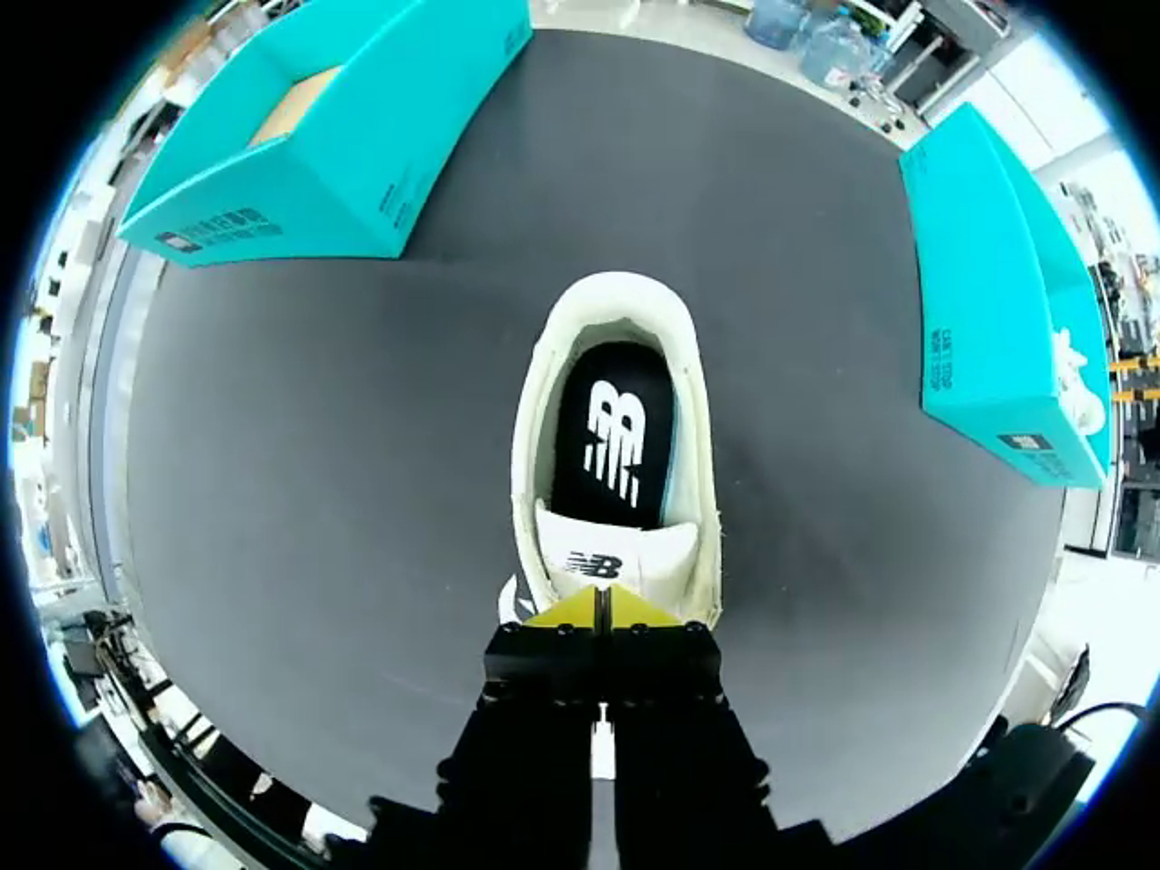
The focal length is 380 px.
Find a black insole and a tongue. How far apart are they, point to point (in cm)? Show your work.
Black insole: pixel (613, 435), depth ≈ 18.6 cm
Tongue: pixel (586, 553), depth ≈ 12.3 cm
Gap across the image ≈ 4.2 cm
Depth gap = 18.6 − 12.3 = 6.3 cm
Total distance = √(gap across the image² + depth gap²) = √(4.2² + 6.3²) = 7.6 cm
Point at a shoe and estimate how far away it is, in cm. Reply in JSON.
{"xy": [613, 499], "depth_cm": 18.7}
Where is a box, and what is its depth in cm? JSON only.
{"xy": [336, 176], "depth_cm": 11.6}
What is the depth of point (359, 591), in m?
0.217
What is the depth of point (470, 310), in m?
0.217
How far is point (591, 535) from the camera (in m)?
0.123
